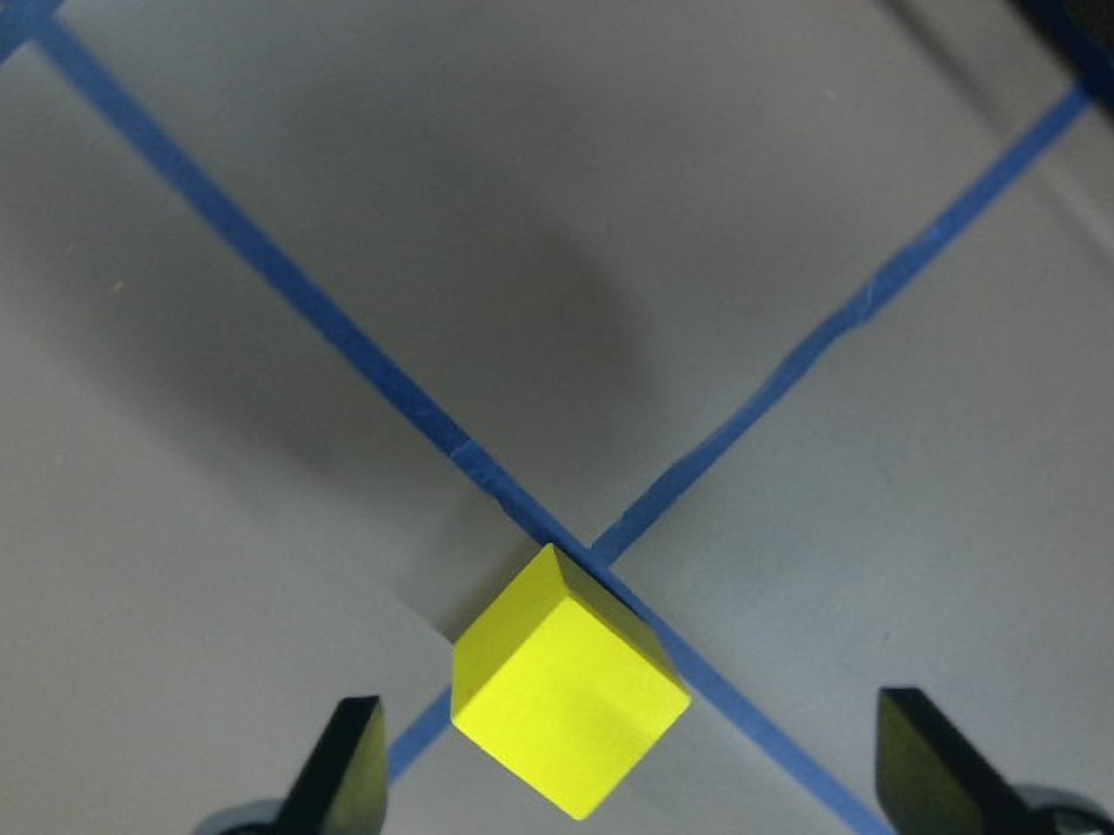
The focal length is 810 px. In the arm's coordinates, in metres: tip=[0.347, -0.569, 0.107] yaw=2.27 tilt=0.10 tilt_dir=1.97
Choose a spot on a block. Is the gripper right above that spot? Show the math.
Block: pixel (566, 686)
Going straight down, the gripper lands at: (583, 592)
Error right in the picture ≈ -0.007 m
Error up in the picture ≈ -0.023 m
Picture right, in the arm's axes = (cos(yaw), sin(yaw)) = (cos(2.27), sin(2.27)) = (-0.644, 0.765)
Picture up, in the arm's axes = (-sin(yaw), cos(yaw)) = (-0.765, -0.644)
Move = error right · picture right + error up · picture up = -0.007 · (-0.644, 0.765) + (-0.023) · (-0.765, -0.644) = (0.022, 0.009) m
Target = tip + move = (0.347, -0.569) + (0.022, 0.009) = (0.369, -0.560) m
Length of the move = √(0.022² + 0.009²) = 0.024 m
Lined up (within 0.02 m)? 0.024 ≥ 0.02, so no
